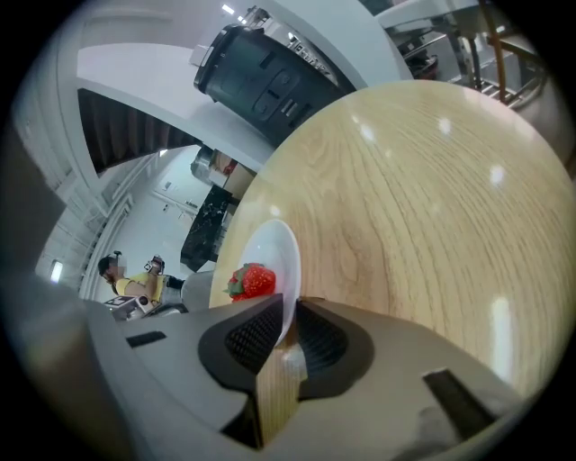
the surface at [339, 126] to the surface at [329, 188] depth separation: 31 mm.
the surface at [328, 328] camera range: 66 mm.
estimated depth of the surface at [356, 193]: 105 mm.
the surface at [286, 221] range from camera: 169 mm.
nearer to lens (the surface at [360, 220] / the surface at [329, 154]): The surface at [360, 220].
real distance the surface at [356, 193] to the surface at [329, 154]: 81 mm.
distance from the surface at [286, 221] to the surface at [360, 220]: 94 mm.
